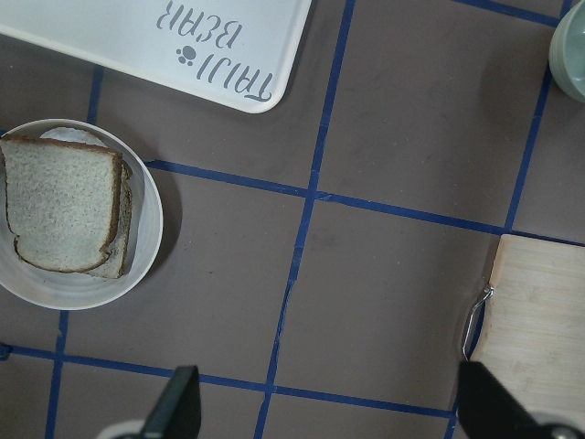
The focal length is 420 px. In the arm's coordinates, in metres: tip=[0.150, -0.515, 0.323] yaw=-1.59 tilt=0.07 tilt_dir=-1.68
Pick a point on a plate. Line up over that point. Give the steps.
Plate: pixel (53, 290)
Where the gripper would land: (287, 242)
Offset right in the image ≈ -0.259 m
Offset up in the image ≈ -0.046 m
Image right, in the arm's axes = (cos(yaw), sin(yaw)) = (cos(-1.59), sin(-1.59)) = (-0.019, -1.000)
Image up, in the arm's axes = (-sin(yaw), cos(yaw)) = (1.000, -0.019)
Move = offset right × image right + offset up × image up = -0.259 × (-0.019, -1.000) + (-0.046) × (1.000, -0.019) = (-0.041, 0.260) m
New position = tip + move = (0.150, -0.515) + (-0.041, 0.260) = (0.109, -0.255) m
Length of the move = √((-0.041)² + 0.260²) = 0.263 m
Lined up before the move (within 0.02 m)? 0.263 ≥ 0.02, so no
